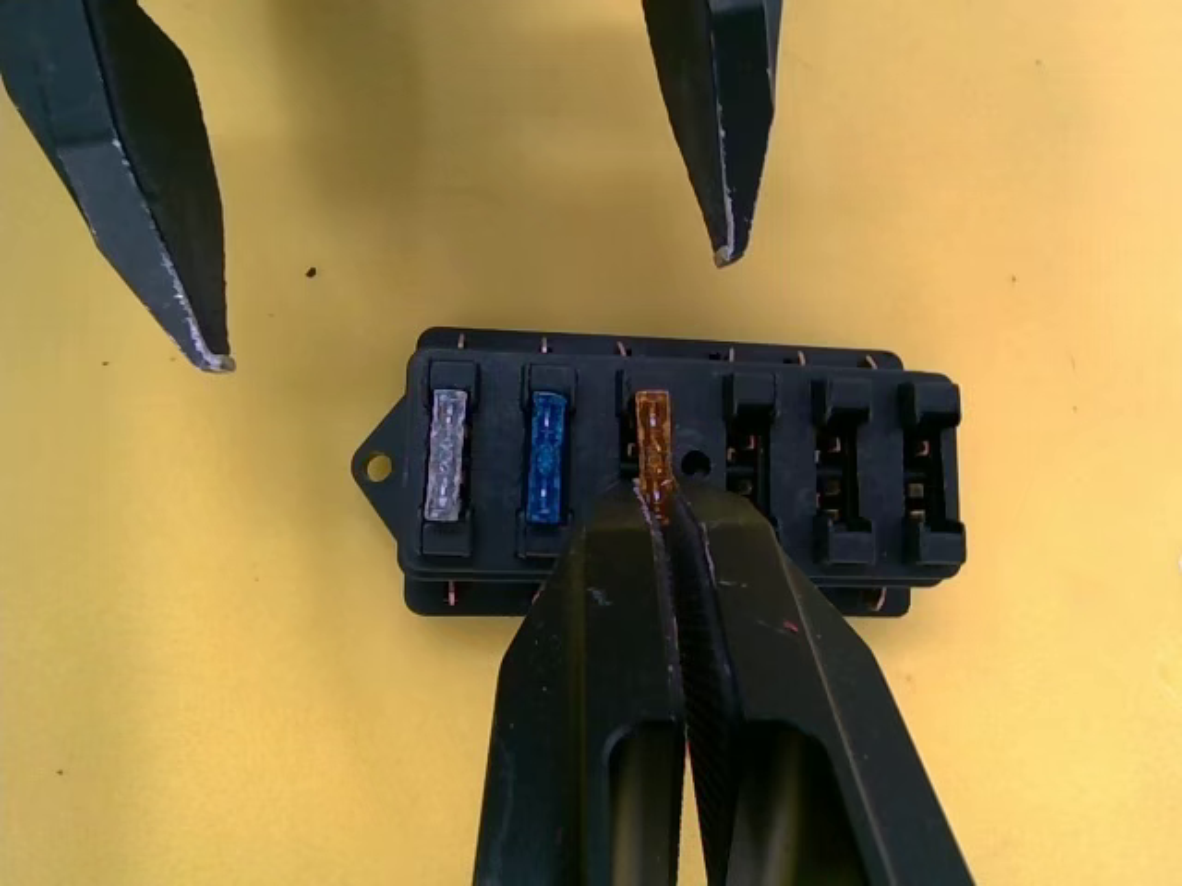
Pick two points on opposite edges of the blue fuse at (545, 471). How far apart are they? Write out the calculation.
True span ≈ 2.0 cm
Edge pixels: (544, 525), (548, 392)
Span in pixels = √((548 - 544)² + (525 - 392)²) = 133 px
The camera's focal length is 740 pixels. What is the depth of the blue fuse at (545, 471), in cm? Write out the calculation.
Distance from the camera = focal length × true span / span in pixels = 740 × 2.0 / 133 = 11.1 cm
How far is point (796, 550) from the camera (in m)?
0.115
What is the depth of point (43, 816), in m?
0.120
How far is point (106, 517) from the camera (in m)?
0.126
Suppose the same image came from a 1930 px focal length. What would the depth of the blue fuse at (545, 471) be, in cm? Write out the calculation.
Distance from the camera = focal length × true span / span in pixels = 1930 × 2.0 / 133 = 29.0 cm
